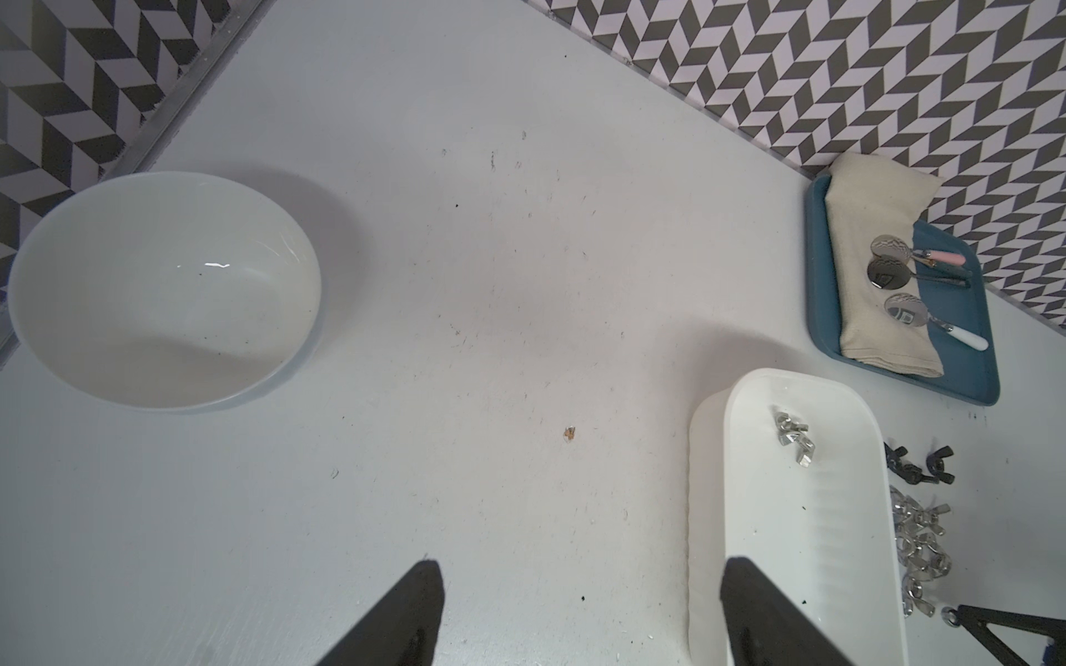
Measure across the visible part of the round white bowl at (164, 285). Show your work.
True size ≈ 12.6 cm
Edge pixels: (164, 172), (164, 409)
Size in the image = 409 - 172 = 237 px
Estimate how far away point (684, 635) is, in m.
0.298
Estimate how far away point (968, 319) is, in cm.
50.7
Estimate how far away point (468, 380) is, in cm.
29.3
